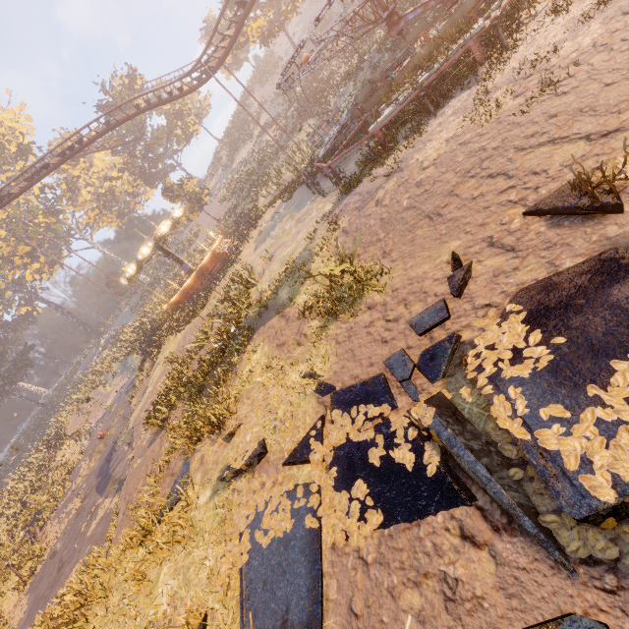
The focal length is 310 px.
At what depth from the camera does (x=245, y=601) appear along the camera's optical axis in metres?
4.14

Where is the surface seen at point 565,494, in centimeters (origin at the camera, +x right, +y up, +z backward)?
(178, -128, -223)

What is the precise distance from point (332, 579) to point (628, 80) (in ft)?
25.7

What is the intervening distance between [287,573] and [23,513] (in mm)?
29189

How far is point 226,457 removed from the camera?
6238 millimetres

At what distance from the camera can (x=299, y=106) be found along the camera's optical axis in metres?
37.7

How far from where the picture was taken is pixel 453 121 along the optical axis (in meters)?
7.69

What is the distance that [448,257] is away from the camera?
5.32m

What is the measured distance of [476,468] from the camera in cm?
293

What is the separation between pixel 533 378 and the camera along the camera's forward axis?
299 centimetres

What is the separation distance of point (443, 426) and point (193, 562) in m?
4.82

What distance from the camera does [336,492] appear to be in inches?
158

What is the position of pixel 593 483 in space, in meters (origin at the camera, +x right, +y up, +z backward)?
(1.92, -1.16, -2.17)

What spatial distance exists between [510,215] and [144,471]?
443 inches

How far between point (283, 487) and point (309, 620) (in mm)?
1674

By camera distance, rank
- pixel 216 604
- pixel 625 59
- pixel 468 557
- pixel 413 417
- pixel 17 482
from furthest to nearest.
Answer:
pixel 17 482
pixel 625 59
pixel 216 604
pixel 413 417
pixel 468 557

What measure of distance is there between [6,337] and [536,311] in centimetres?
7868

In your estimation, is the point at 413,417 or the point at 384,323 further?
the point at 384,323

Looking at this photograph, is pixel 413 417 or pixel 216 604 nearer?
pixel 413 417

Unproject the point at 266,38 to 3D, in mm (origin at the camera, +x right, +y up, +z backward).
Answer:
(-5290, 30598, -34906)

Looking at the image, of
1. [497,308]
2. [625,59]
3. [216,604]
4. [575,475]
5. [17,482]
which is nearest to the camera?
[575,475]

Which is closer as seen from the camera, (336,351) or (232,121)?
(336,351)

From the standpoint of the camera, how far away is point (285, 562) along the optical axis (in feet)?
13.3
